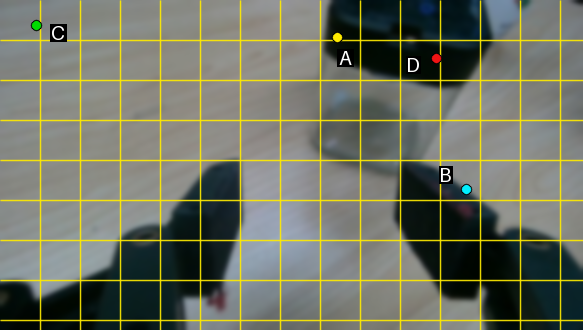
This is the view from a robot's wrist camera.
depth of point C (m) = 0.280
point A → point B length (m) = 0.122
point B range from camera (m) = 0.184
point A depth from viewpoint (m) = 0.144
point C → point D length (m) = 0.349
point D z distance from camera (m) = 0.136
